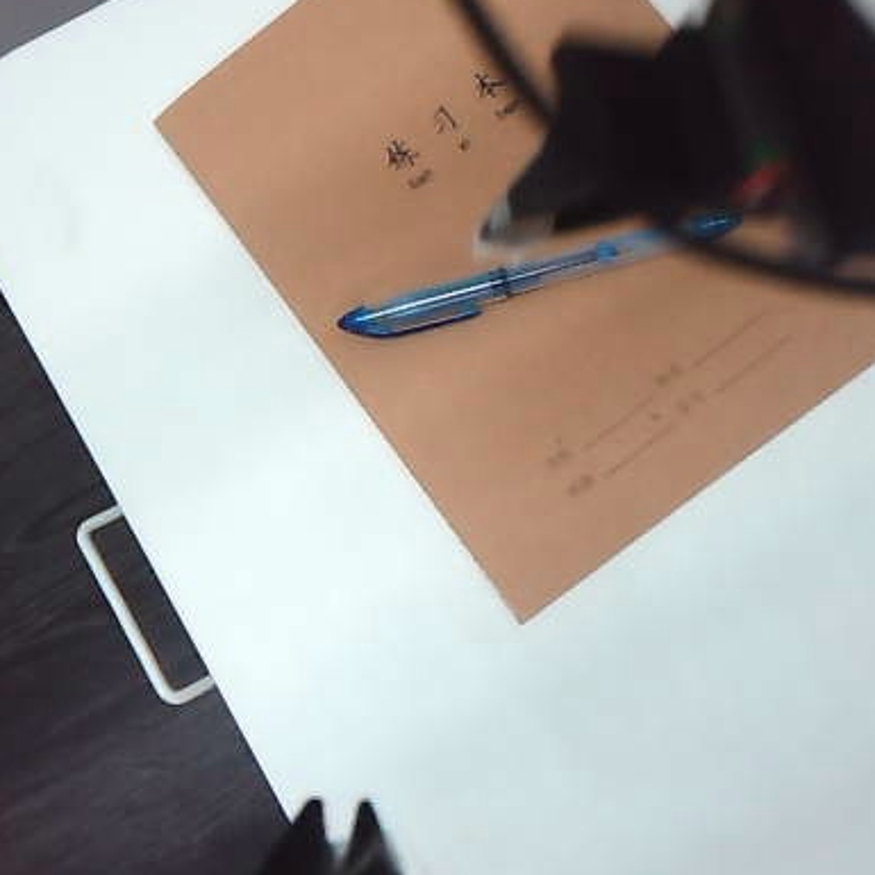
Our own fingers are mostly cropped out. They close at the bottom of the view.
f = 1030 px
Relative to the hand, does the pen near column 448, row 301 fall on the left or right? Reply in plain English.
Right, no doubt.

Along the direction of approach, how far does the pen near column 448, row 301 lie ahead of the tips? Reply in plain English.
29.8 cm or so.

